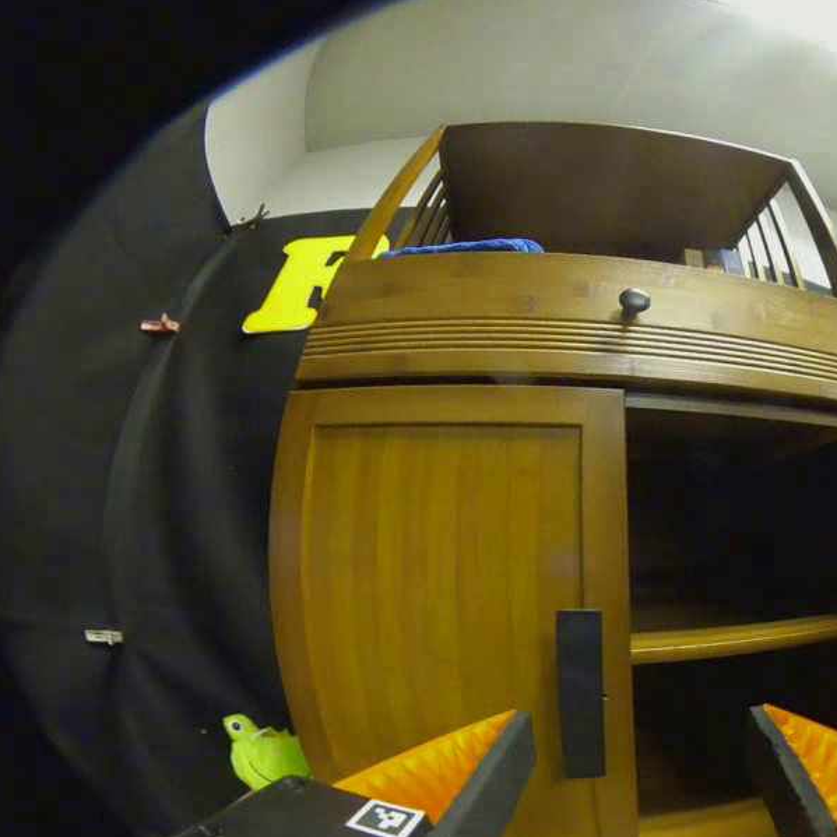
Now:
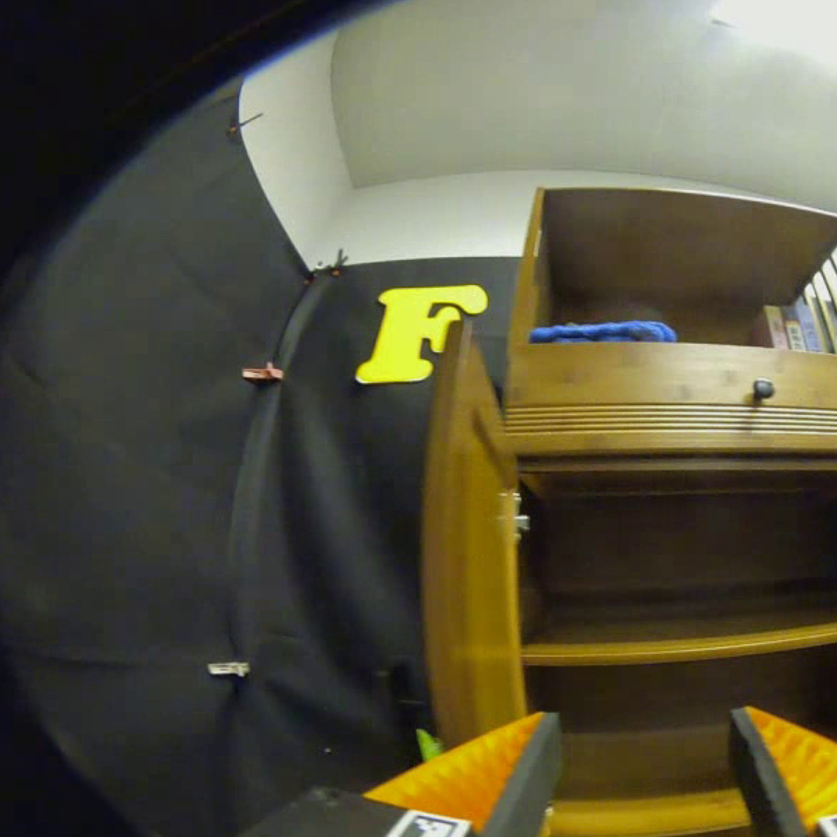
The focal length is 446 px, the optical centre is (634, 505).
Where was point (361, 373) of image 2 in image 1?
[248, 323]
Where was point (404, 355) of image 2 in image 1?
[293, 304]
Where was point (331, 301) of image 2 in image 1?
[240, 253]
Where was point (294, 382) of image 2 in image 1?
[187, 334]
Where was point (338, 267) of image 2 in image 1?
[257, 221]
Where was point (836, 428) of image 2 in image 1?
[738, 360]
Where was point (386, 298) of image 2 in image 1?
[291, 248]
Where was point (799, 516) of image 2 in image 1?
[708, 491]
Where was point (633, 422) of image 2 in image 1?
[452, 339]
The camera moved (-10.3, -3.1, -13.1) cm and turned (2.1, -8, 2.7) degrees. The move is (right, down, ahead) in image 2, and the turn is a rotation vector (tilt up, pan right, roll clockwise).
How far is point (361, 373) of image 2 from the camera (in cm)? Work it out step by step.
Same point in image 1: (248, 323)
Lens distortion: too large to triangulate
Estimated depth ≈ 85.3 cm
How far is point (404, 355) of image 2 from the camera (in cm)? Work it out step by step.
Same point in image 1: (293, 304)
Lens distortion: too large to triangulate
Estimated depth ≈ 89.2 cm
